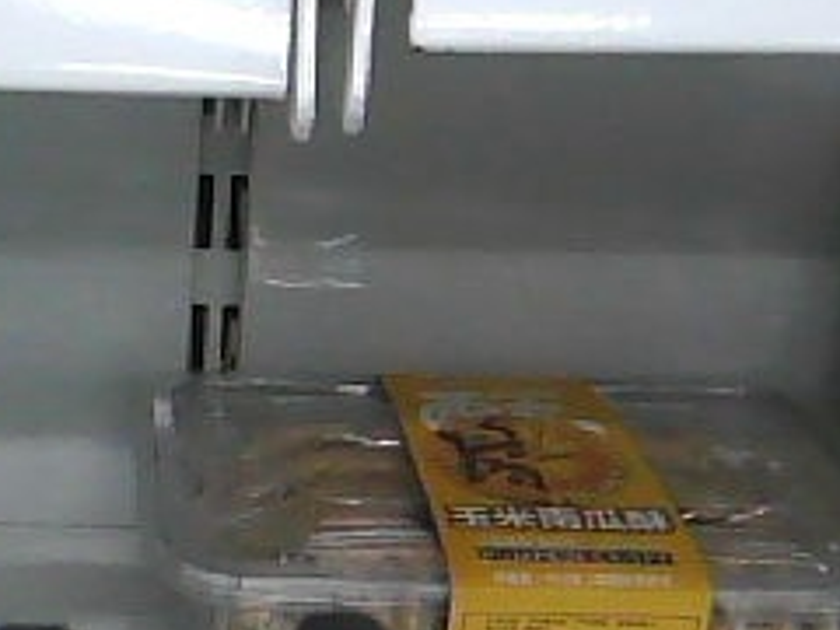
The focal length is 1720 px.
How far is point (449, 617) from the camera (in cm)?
48.5
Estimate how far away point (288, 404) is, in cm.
60.2
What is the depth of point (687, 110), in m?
0.603
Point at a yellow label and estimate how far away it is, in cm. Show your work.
Location: (544, 586)
Opposite edges: (450, 605), (705, 559)
Span in pixels = sqrt((705 - 450)**2 + (605 - 559)**2) = 259 px
Real span ~ 7.5 cm
Distance = focal length * real span / span in pixels = 1720 * 7.5 / 259 = 49.8 cm
